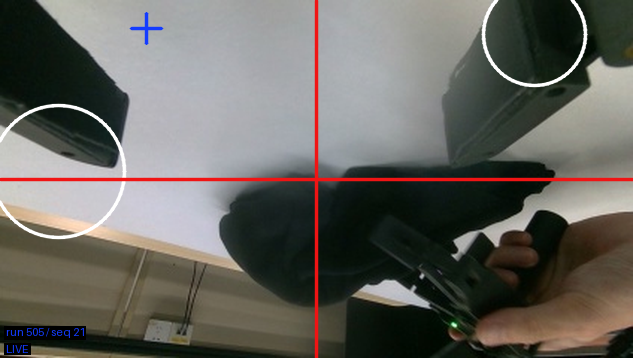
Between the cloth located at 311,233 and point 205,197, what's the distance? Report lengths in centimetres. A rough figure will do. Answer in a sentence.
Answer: The straight-line distance between the cloth located at 311,233 and point 205,197 is 11 centimeters.
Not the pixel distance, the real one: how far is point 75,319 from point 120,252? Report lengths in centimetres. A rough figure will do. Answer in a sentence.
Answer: Measured point to point, point 75,319 and point 120,252 are 28 centimeters apart.
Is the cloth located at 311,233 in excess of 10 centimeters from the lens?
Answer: yes
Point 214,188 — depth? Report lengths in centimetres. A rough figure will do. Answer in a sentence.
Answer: Point 214,188 appears at a camera distance of 29 centimeters.
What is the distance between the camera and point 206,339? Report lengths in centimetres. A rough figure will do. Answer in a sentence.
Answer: The camera is separated from point 206,339 by 135 centimeters.
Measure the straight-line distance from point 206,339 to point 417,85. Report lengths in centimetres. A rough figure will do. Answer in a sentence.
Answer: A string stretched from point 206,339 to point 417,85 would measure 146 centimeters.
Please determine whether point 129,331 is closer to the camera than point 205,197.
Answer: no
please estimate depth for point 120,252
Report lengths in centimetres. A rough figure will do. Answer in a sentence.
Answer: Measured from the camera, point 120,252 is 135 centimeters away.
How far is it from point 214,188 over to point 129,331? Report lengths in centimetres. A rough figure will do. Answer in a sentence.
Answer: The real-world distance between point 214,188 and point 129,331 is approximately 127 centimeters.
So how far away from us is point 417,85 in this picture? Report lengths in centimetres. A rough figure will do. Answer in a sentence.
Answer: In this image, the depth of point 417,85 is roughly 19 centimeters.
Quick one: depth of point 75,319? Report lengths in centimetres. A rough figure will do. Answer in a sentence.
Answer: From where the picture was taken, point 75,319 is about 118 centimeters away.
